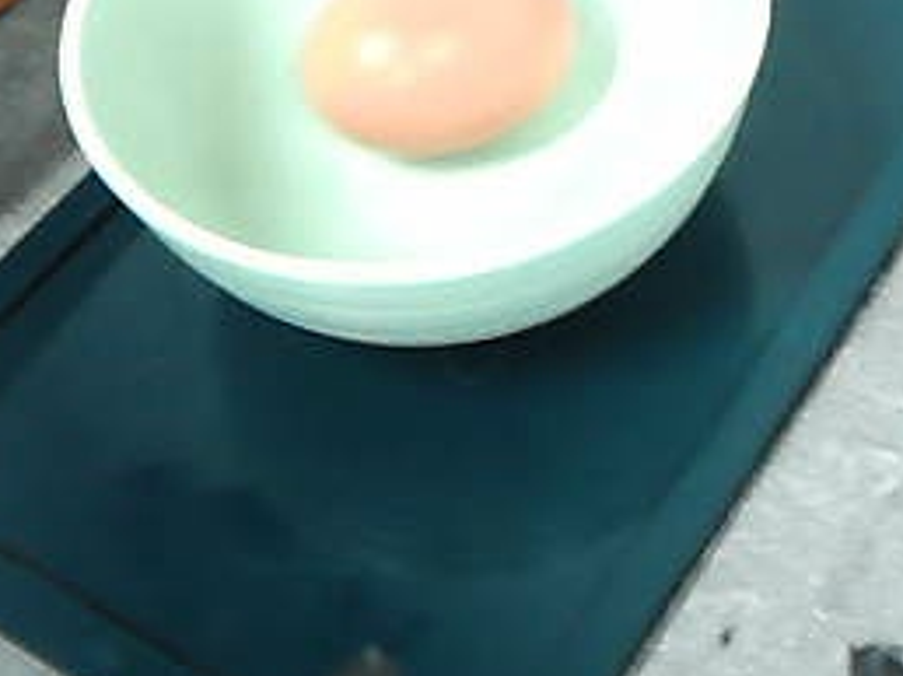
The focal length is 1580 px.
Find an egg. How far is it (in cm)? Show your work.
Location: (439, 47)
Opposite edges: (310, 93), (569, 7)
Size in the image = √((569 - 310)² + (93 - 7)²) = 273 px
Actual size ≈ 5.7 cm
Depth = focal length · actual size / size in the image = 1580 · 5.7 / 273 = 33.0 cm
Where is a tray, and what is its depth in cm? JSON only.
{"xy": [190, 495], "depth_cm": 30.9}
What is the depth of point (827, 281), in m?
0.325
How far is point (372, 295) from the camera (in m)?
0.267
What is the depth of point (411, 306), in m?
0.272
